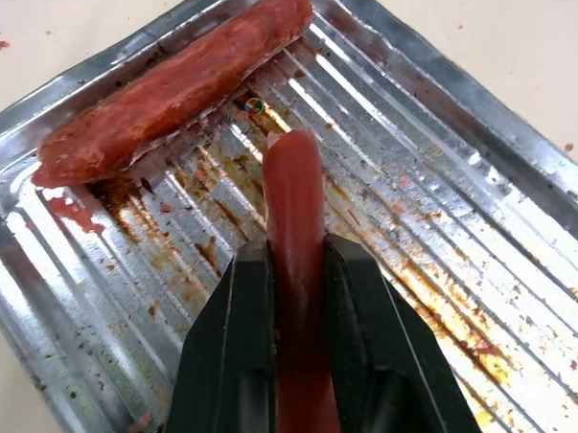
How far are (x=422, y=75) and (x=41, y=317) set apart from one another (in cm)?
13.3

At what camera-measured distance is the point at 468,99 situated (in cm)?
12.0

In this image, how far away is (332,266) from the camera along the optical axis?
0.08 metres

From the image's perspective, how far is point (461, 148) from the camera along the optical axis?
12.2cm

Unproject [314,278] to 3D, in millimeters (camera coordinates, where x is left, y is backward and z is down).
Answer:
(-6, -88, 14)

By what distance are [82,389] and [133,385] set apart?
0.040 ft

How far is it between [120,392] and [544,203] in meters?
0.13

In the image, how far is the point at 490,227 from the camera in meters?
0.12

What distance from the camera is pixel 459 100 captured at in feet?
0.39

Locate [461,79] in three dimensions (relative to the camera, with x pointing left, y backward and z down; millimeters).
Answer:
(-55, -121, -44)

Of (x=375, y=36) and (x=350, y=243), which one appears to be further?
(x=375, y=36)

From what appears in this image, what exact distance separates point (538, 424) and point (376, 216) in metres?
0.07

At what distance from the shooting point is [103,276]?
10.6 centimetres

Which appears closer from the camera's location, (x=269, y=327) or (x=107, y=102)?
(x=269, y=327)

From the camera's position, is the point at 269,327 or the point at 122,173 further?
the point at 122,173

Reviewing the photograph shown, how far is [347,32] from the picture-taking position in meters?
0.13

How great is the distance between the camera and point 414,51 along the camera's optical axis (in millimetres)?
124

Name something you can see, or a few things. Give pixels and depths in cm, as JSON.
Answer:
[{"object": "sausage", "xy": [296, 216], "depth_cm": 9.1}]
